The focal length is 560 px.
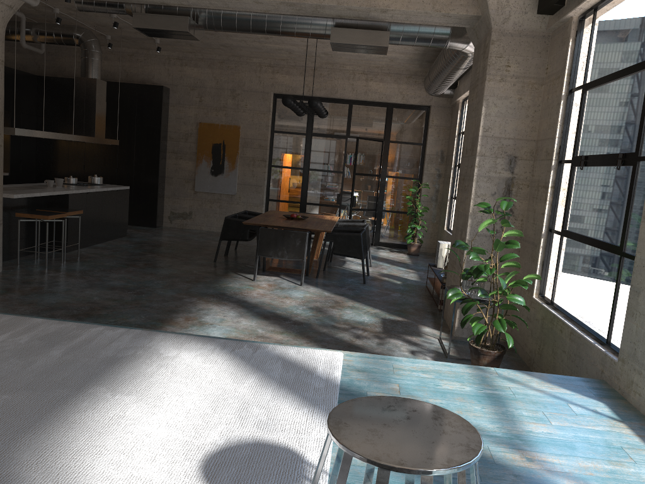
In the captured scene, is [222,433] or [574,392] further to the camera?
[574,392]

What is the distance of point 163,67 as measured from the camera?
12.1 m

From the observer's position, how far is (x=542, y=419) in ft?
9.61

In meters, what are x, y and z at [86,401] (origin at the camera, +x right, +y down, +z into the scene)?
(-1.12, 0.75, 2.64)

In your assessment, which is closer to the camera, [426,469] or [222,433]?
[426,469]

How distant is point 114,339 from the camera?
3538 mm

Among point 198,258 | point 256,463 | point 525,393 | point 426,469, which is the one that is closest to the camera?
point 426,469

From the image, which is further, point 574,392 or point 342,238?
point 342,238

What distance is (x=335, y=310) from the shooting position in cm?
655

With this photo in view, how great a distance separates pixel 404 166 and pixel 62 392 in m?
10.2

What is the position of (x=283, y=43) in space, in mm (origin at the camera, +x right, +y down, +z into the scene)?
(-716, -3614, 10158)

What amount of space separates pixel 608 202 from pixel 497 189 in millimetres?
1740

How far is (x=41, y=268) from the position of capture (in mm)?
7362

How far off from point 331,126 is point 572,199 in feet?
26.5

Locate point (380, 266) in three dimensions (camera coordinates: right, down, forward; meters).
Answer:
(1.02, 0.44, 9.80)

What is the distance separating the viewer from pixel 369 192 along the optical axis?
478 inches

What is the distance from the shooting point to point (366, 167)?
11944mm

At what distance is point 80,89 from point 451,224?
7.10 m

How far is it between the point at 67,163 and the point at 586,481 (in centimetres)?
1212

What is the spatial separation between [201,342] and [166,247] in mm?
6459

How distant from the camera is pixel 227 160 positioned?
40.0 feet

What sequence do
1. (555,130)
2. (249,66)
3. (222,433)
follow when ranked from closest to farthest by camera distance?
(222,433) → (555,130) → (249,66)

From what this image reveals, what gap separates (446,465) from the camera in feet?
4.71
